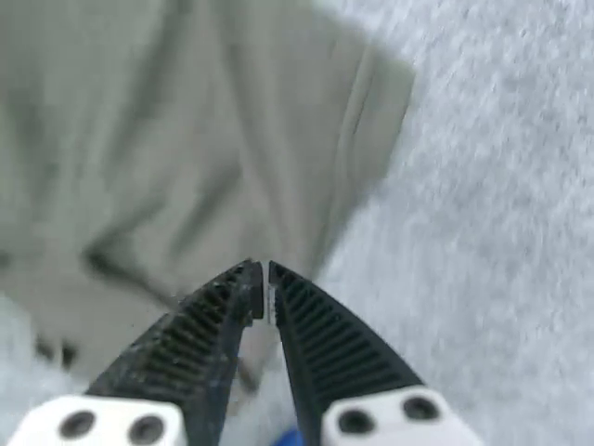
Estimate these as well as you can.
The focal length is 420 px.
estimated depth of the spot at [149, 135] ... 19.2cm
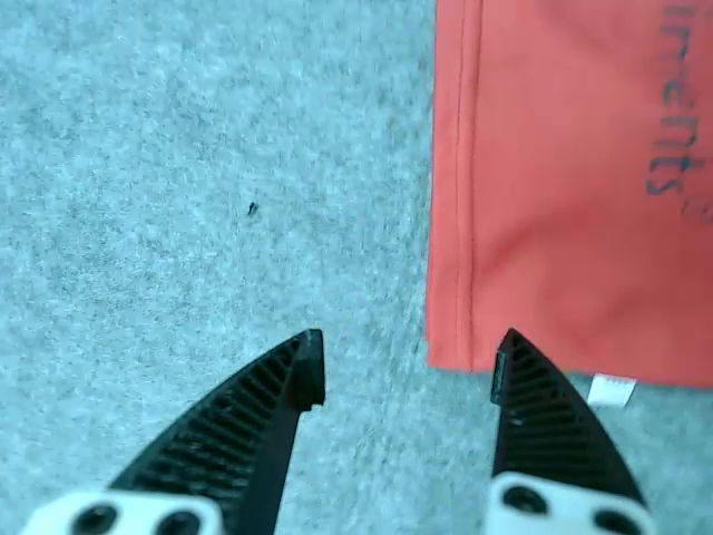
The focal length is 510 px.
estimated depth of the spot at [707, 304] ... 19.3cm
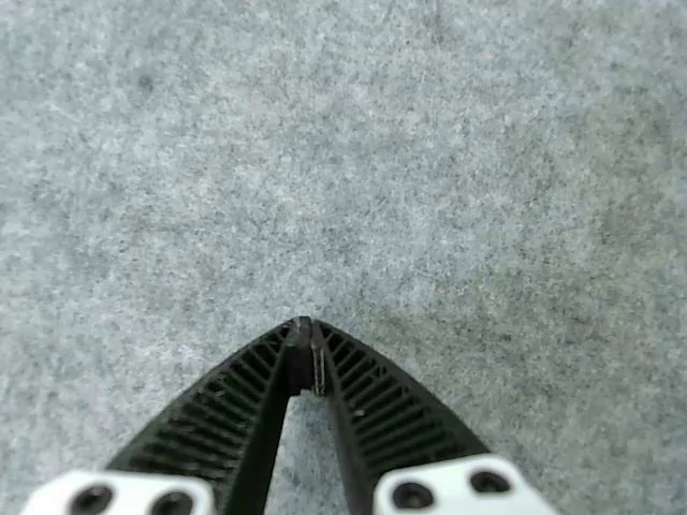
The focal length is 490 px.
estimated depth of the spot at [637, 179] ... 13.3cm
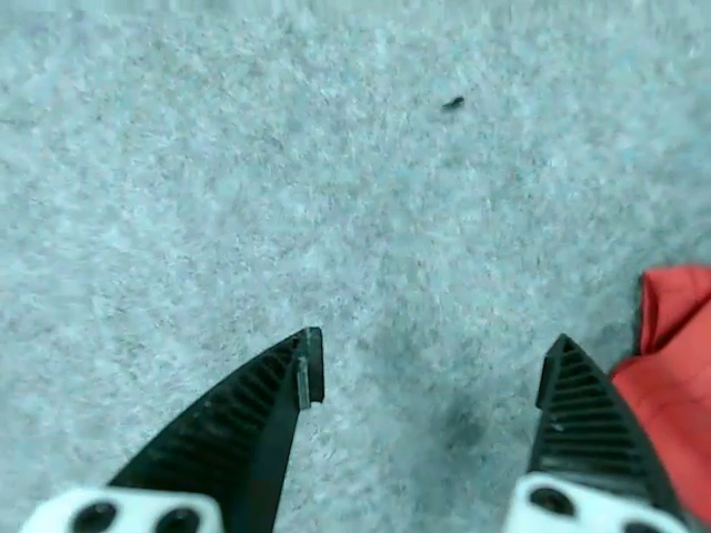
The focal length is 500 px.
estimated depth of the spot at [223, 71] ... 15.8cm
